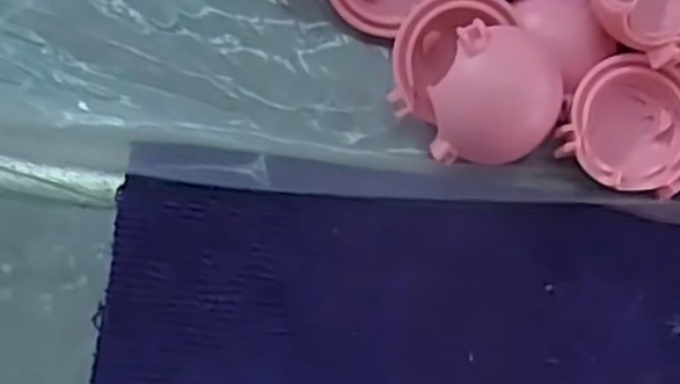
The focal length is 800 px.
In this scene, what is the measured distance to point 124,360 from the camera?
0.535 feet

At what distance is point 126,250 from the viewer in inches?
6.57

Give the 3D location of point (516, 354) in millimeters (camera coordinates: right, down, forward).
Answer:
(38, 35, 167)

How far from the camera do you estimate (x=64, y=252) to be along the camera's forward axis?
0.579ft

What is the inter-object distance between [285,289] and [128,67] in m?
0.062

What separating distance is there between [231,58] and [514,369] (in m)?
0.094

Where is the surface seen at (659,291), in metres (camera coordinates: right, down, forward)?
(0.070, 0.022, 0.170)

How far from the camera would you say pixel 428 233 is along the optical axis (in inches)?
6.73

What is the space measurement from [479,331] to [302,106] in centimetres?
6.4

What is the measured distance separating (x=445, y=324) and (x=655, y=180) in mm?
57

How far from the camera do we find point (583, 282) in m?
0.170

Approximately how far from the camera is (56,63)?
0.609 feet

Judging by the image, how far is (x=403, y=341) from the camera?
0.167 meters

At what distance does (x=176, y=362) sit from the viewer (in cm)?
16.3

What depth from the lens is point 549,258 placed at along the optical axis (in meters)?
0.171

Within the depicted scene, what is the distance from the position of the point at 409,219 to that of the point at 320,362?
36 millimetres

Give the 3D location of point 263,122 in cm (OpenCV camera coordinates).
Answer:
(-1.7, -1.5, 18.4)

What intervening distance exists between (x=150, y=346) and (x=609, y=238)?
100 mm
